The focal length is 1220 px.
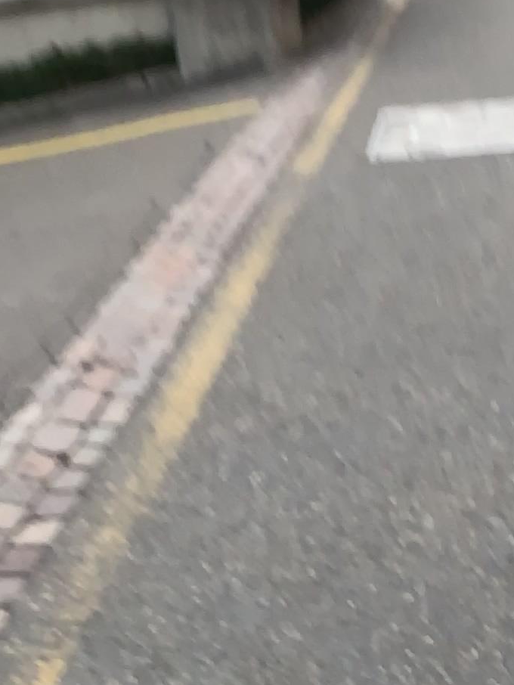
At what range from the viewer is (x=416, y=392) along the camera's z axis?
3290 mm

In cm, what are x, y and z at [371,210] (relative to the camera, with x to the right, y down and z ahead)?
(46, -53, 483)

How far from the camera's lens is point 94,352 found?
384 centimetres

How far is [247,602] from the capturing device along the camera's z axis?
8.18 feet

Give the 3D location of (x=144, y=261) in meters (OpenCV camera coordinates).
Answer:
(-0.43, -0.31, 4.62)

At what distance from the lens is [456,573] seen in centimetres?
249

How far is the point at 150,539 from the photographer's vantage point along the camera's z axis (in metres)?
2.76

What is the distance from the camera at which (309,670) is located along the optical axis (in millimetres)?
2269

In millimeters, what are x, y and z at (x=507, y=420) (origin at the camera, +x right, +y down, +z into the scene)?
(624, 191, 3064)

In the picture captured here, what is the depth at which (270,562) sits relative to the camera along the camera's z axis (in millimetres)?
2615

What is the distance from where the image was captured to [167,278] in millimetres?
4412

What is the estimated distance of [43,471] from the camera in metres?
3.13
